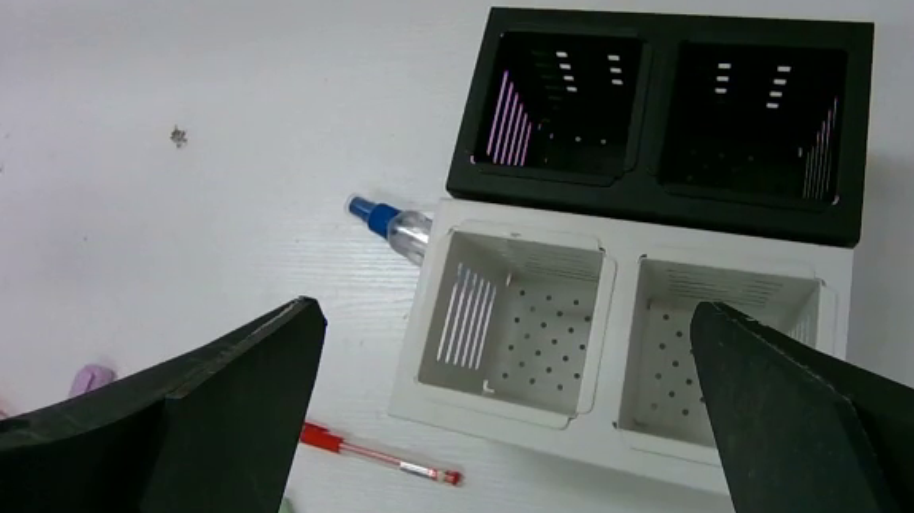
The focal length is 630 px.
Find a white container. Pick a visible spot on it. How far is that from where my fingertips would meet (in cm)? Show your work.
Where the fingertips would meet: at (503, 313), depth ≈ 14.9 cm
White container: at (546, 343), depth ≈ 37.9 cm
Forward = object depth - fingertip depth = 37.9 - 14.9 = 23.0 cm
Right of the fingertips ≈ 2.6 cm
Down from the fingertips ≈ 5.0 cm
Straight-line distance = √(forward² + right² + down²) = √(23.0² + 2.6² + 5.0²) = 23.7 cm
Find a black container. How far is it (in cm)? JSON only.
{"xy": [722, 124], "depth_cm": 37.2}
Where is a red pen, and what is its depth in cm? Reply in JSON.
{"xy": [315, 435], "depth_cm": 41.9}
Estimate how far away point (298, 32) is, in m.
0.532
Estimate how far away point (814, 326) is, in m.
0.256
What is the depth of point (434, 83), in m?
0.483
